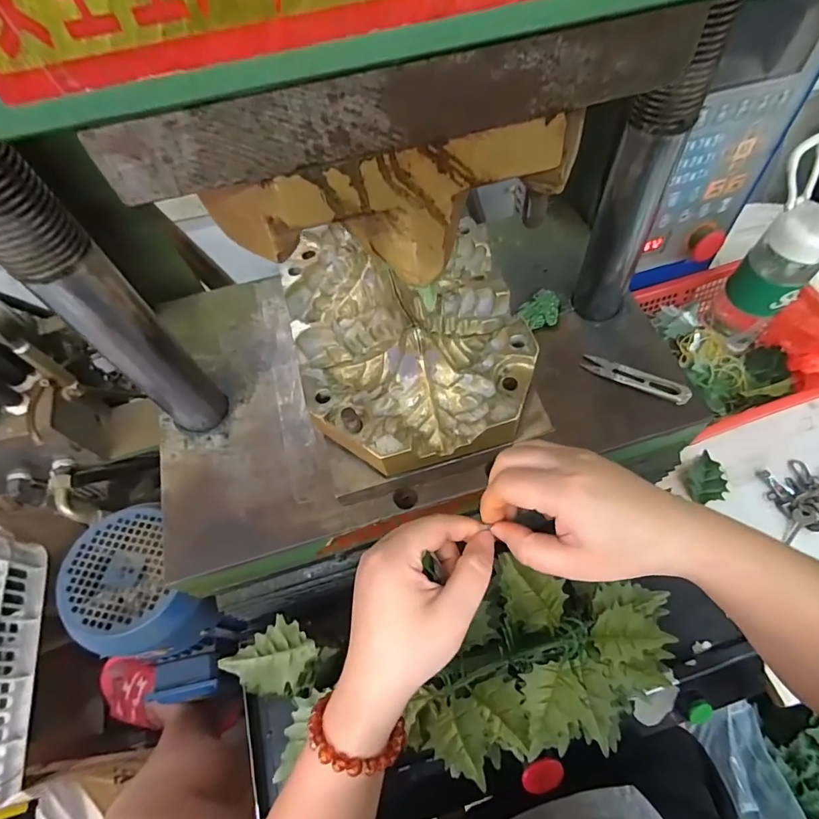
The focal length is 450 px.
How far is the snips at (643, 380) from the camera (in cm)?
43.0
